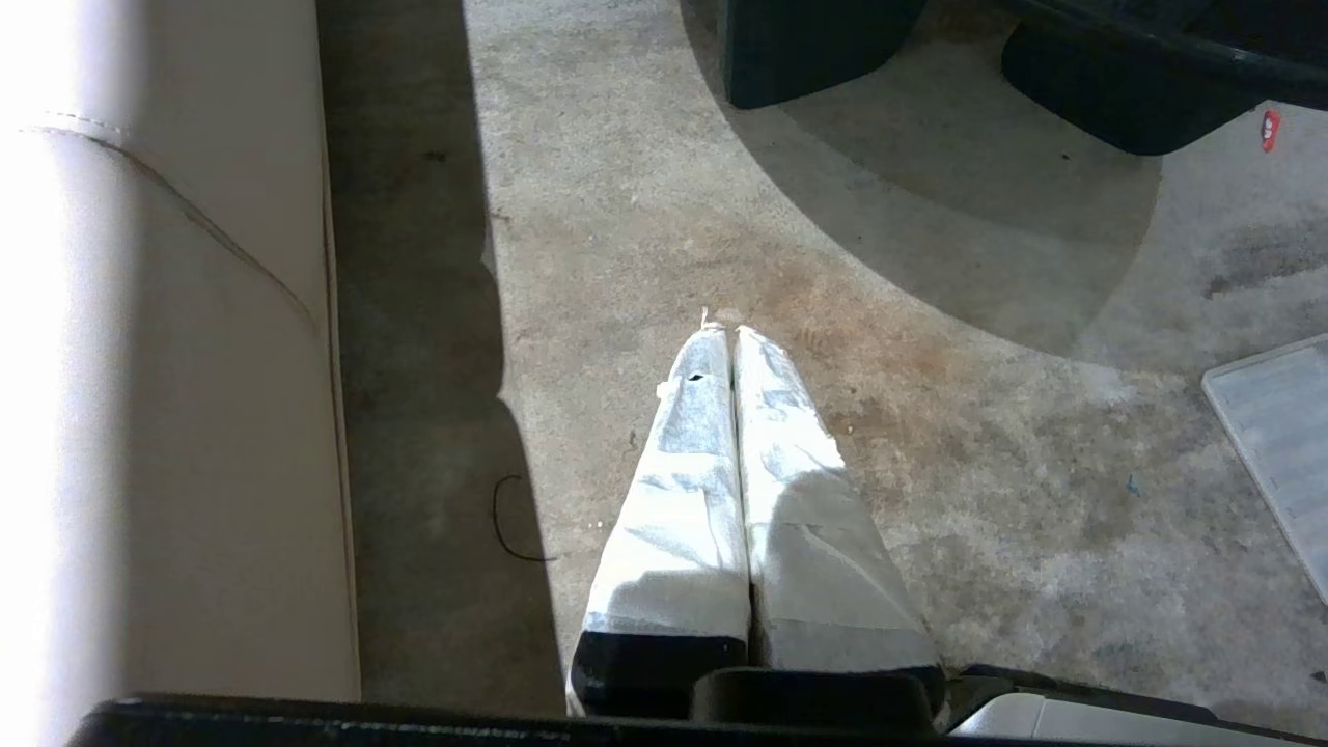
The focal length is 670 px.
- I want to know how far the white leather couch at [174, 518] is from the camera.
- Around 26.4 cm
